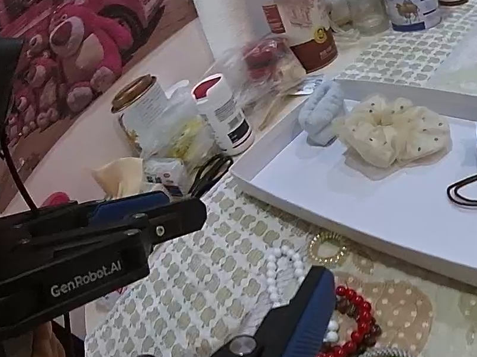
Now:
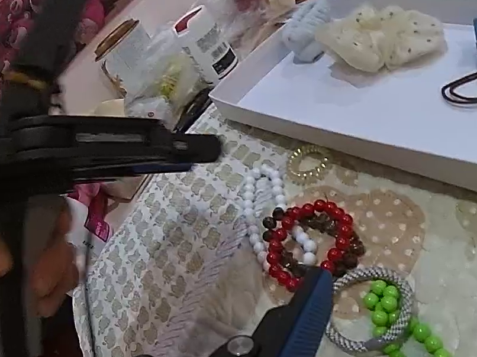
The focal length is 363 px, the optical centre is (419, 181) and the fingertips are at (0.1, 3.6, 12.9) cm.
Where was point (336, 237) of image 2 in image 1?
[357, 320]
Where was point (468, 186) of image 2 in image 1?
[469, 281]
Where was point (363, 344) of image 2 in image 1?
out of view
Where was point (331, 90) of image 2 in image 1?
[345, 179]
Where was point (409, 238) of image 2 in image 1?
[419, 323]
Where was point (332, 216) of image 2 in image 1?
[352, 301]
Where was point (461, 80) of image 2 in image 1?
[464, 181]
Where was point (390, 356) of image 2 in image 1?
out of view
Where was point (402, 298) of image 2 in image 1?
out of view
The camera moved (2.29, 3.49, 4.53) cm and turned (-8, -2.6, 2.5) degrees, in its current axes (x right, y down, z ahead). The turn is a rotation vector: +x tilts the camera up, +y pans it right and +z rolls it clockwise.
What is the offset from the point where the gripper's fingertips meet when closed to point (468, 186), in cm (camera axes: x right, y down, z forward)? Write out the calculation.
Same point in image 1: (469, 281)
Lens distortion: too large to triangulate
Depth by eye ≈ 22.8 cm
Right of the camera = (x - centre x) * depth / focal length = (468 - 419) * 22.8 / 363 = 3.1 cm
Down from the camera = (y - centre y) * depth / focal length = (186 - 181) * 22.8 / 363 = 0.3 cm
Offset = (right, down, depth) - fingertips = (3.1, 0.3, 22.8) - (0.1, 3.6, 12.9) = (3.0, -3.3, 9.9) cm
If I closed now, would that point be between the fingertips? no
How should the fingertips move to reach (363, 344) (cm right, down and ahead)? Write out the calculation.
Same point in image 1: out of view, so can't triangulate
Depth by eye ≈ 18.4 cm
Right of the camera ≈ -3.1 cm
Down from the camera ≈ 9.0 cm
Offset = (right, down, depth) - fingertips = (-3.1, 9.0, 18.4) - (0.1, 3.6, 12.9) = (-3.2, 5.4, 5.5) cm
If I closed now, would that point be between the fingertips? no
